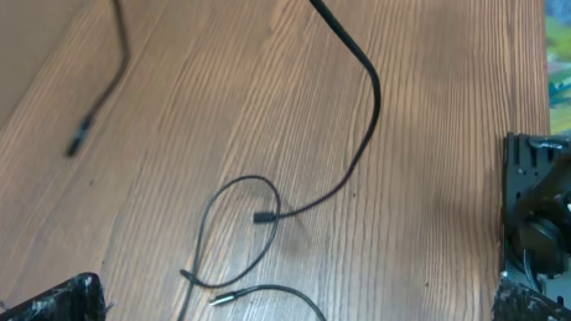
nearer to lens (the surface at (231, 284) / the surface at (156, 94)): surface at (231, 284)
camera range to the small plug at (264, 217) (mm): 523
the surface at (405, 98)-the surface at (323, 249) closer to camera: surface at (323, 249)
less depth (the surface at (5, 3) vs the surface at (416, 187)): surface at (416, 187)
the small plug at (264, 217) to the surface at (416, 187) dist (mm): 200
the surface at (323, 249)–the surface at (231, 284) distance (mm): 120
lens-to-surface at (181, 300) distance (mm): 493
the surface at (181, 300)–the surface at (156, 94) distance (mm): 320
